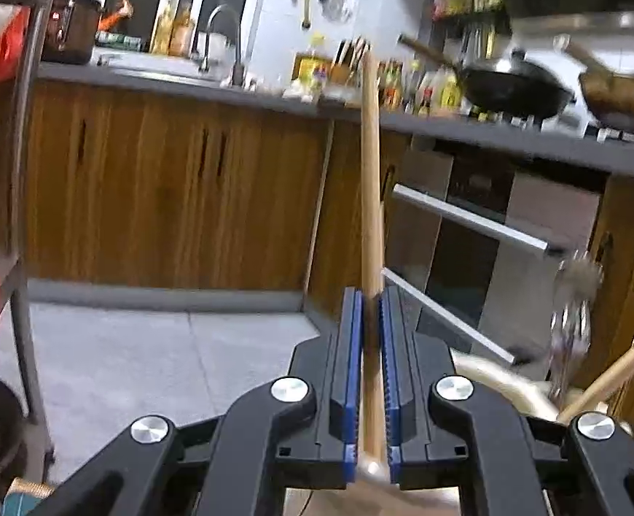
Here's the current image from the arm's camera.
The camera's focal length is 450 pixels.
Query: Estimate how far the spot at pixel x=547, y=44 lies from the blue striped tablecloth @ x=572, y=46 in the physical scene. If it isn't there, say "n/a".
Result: n/a
Query: depth from camera for the spot at pixel x=270, y=462
Result: 2.7 inches.
Query: At which pixel can you see a cooker, and how far away, in inches? If it isn't there, say "n/a".
Result: x=70, y=26, 46.0 inches
